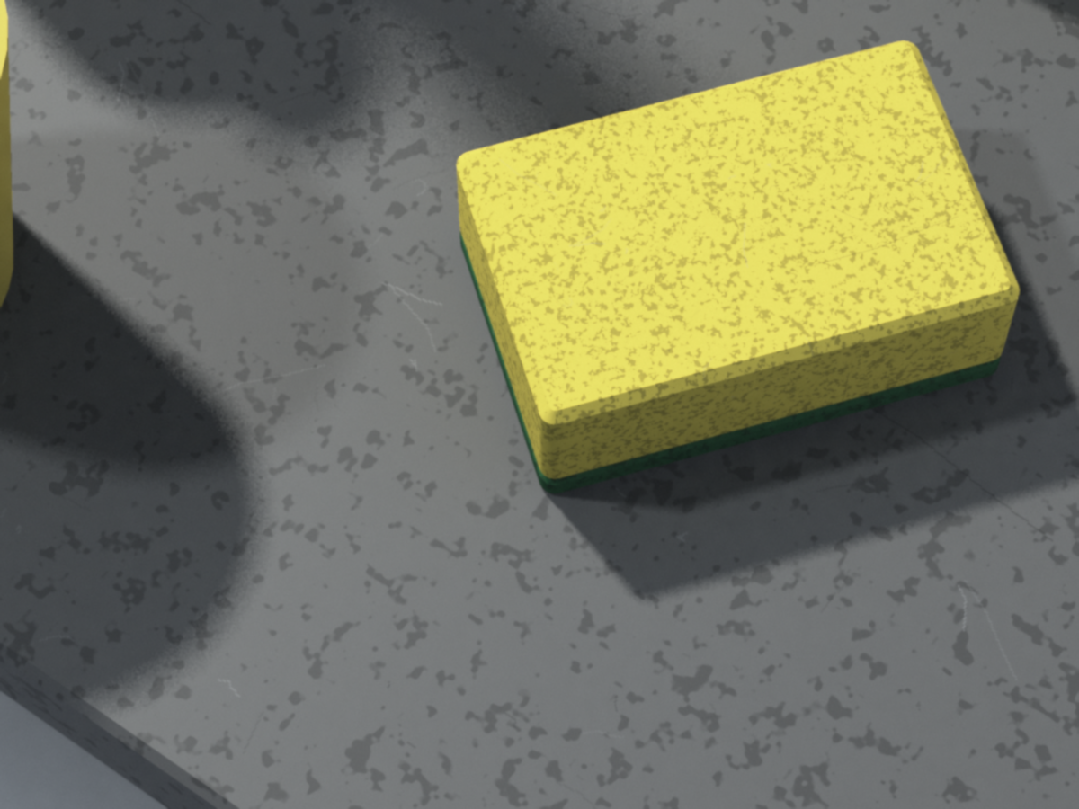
**Do you know how wide the sponge is?**
7 centimetres

**How big is the sponge along its longest side?**
10 centimetres

**camera to the sponge distance pls**
59 centimetres

